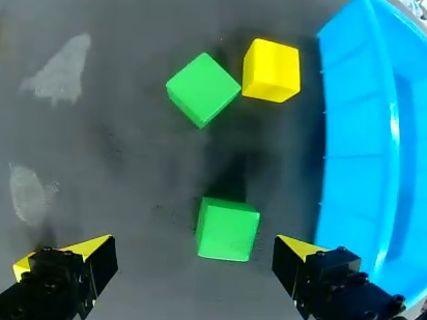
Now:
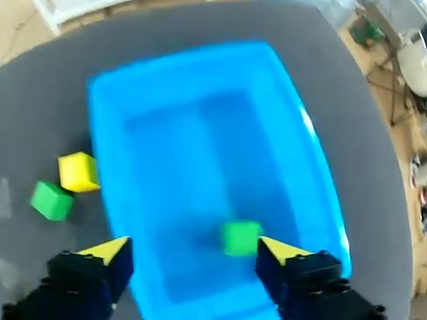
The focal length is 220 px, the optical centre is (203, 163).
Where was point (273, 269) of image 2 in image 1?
on the gripper
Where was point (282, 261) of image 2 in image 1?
on the gripper
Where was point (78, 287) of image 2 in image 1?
on the gripper
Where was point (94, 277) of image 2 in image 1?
on the gripper
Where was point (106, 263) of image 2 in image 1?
on the gripper
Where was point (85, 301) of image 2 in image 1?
on the gripper
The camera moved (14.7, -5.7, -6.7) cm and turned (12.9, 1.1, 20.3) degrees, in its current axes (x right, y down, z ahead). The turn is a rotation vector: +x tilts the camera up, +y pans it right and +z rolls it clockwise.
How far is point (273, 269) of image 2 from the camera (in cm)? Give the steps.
Same point in image 1: it moves with the camera, so can't triangulate
Depth by eye ≈ 8.7 cm
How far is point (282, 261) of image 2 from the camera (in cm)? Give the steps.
Same point in image 1: it moves with the camera, so can't triangulate
Depth by eye ≈ 8.2 cm
